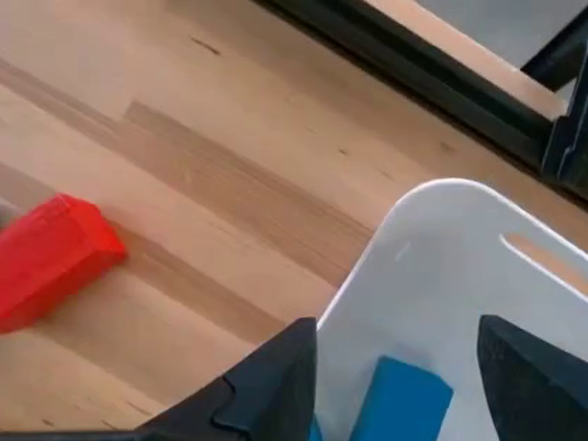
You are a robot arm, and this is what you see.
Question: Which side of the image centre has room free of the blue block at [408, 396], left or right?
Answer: Left.

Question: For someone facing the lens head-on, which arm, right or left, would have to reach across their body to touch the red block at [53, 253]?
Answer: Left.

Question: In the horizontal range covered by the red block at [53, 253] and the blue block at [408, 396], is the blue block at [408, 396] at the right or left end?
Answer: Right.

